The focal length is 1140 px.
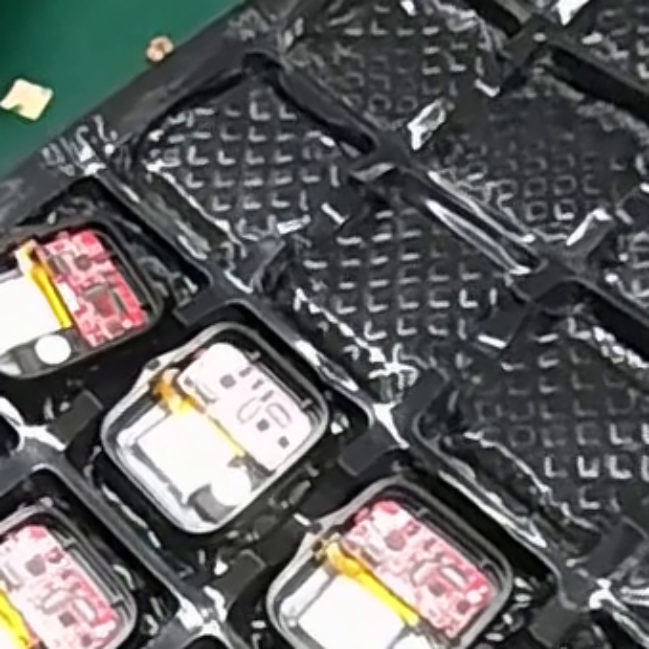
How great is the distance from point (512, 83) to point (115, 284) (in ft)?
0.388

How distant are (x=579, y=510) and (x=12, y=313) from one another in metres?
0.131

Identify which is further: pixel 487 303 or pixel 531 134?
pixel 531 134

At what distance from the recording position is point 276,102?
29.6 cm

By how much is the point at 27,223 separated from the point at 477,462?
0.385 ft

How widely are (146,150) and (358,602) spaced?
12.4 cm

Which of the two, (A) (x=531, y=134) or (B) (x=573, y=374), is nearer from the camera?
(B) (x=573, y=374)

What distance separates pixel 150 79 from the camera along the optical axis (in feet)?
0.937

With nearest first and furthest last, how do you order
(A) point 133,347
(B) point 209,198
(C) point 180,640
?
(C) point 180,640 → (A) point 133,347 → (B) point 209,198

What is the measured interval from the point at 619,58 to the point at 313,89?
8.1 centimetres

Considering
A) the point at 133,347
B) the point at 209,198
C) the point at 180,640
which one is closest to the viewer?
the point at 180,640

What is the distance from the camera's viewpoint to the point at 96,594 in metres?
0.226

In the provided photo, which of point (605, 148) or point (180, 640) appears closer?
point (180, 640)

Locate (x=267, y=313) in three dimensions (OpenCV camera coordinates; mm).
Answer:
(-13, -2, 263)

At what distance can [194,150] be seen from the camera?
28.6cm

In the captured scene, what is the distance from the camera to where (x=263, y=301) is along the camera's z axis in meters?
0.264

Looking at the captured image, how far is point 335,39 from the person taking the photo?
31.0cm

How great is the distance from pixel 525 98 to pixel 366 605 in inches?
5.70

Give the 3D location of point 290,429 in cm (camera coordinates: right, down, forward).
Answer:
(-0.8, 2.3, 24.6)

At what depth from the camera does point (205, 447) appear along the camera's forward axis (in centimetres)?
24.4

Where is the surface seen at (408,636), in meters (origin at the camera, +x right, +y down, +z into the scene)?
(0.017, 0.062, 0.223)

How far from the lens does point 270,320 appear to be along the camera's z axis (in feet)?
0.858

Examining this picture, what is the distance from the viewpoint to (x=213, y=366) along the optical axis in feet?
0.824
